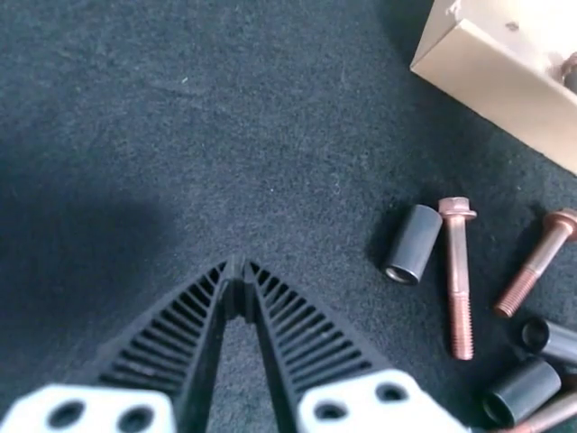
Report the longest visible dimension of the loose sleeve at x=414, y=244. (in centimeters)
Best guess, 3.7 centimeters.
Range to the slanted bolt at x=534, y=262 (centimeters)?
19.8 centimeters, roughly.
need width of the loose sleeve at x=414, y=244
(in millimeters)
Around 16 millimeters, I'd say.
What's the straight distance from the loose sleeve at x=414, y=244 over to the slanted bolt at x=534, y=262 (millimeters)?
Estimated: 68 millimeters.
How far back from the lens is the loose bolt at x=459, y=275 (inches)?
Around 7.2 inches.
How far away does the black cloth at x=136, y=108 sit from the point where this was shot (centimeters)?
I'd estimate 16.8 centimeters.
